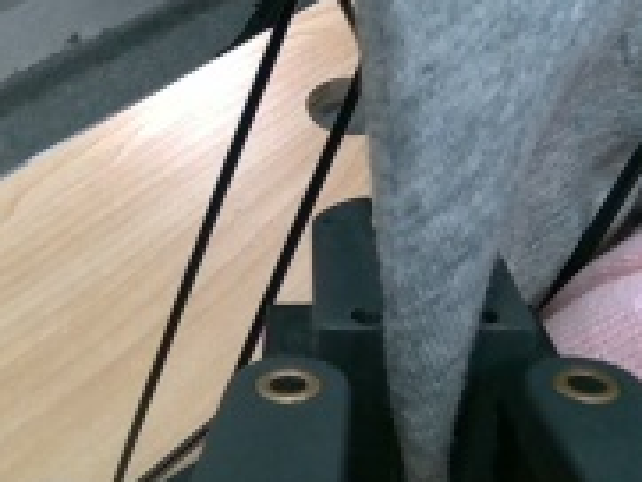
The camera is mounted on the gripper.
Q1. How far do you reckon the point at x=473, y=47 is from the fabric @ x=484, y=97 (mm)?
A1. 5 mm

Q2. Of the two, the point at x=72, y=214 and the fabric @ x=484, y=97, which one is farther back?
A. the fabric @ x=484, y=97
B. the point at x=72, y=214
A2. B.

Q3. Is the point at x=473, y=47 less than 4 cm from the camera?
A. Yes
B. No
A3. B.

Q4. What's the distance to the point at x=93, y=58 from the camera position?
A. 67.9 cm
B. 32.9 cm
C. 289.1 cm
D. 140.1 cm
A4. D.

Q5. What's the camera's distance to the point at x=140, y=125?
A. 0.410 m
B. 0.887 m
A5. A.

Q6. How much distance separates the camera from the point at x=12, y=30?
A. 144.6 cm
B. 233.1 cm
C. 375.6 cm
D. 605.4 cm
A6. A.

